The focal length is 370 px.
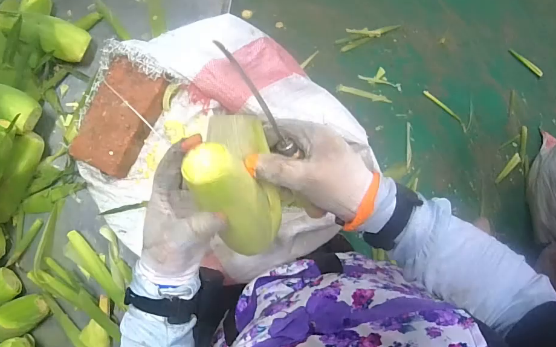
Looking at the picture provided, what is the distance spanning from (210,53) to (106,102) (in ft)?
0.654

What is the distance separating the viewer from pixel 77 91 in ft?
2.144

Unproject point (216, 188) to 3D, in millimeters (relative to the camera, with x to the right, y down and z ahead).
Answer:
(-49, 12, 297)

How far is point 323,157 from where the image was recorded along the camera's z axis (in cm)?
32.9

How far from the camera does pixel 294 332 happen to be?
0.277 m

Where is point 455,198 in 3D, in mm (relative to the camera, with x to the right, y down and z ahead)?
(757, 74, 1446)

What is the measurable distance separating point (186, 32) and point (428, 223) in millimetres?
527

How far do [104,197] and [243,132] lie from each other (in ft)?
1.171

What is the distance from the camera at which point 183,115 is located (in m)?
0.609

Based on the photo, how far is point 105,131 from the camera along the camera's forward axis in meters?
0.572

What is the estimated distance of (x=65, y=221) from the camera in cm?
61.0

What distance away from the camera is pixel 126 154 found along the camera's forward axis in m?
0.578

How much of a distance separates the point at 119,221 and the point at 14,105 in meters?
0.301

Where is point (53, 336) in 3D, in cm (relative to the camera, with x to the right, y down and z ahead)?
(-42.6, 30.7, 56.6)

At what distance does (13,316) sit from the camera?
20.74 inches

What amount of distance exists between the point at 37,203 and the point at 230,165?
0.507 metres

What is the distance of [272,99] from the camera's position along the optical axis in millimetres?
696
